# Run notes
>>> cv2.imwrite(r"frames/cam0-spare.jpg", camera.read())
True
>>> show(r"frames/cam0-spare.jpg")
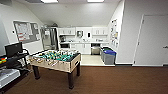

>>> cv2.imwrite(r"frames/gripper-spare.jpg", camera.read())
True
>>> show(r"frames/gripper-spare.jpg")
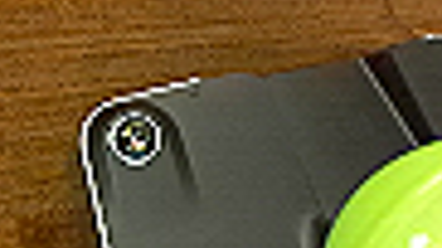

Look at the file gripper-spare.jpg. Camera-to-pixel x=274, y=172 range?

~0.497 m

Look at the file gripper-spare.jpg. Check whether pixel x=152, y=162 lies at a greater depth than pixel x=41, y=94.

no

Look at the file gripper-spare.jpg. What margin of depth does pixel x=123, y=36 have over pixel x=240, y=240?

~0.312 m

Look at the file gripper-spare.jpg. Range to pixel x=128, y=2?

~0.802 m

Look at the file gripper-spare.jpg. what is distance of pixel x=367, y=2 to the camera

~0.816 m

